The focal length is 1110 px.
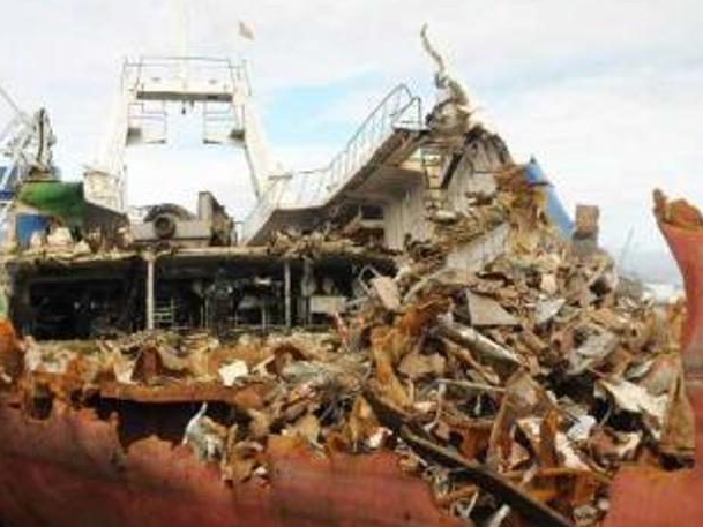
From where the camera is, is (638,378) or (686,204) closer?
(686,204)

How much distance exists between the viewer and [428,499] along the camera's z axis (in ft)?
17.9

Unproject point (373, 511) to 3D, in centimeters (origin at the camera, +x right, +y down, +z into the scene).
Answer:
(11, 128, 578)

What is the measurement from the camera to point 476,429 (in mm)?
6048

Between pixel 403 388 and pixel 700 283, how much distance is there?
2.71m

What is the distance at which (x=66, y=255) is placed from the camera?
14.2 meters

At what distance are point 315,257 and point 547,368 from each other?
24.7 ft

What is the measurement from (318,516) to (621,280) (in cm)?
396

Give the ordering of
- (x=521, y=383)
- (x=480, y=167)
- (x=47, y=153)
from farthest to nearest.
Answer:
(x=47, y=153), (x=480, y=167), (x=521, y=383)

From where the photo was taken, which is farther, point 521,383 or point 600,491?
point 521,383

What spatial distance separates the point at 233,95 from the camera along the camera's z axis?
20.8 metres

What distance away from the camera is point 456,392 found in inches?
267

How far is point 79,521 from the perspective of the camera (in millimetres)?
8680

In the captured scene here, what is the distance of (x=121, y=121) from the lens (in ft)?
65.3

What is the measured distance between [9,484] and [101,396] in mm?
1645

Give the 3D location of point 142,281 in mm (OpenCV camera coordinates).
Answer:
(-2766, 246, 14598)

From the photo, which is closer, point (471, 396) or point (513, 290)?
point (471, 396)

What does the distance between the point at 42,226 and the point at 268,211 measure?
376 cm

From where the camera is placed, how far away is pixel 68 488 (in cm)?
866

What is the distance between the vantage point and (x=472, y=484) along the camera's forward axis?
5765 millimetres

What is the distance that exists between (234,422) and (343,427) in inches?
60.7

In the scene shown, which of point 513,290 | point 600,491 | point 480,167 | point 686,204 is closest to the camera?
point 686,204

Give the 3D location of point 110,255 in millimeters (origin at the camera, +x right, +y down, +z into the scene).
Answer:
(-3076, -102, 14027)
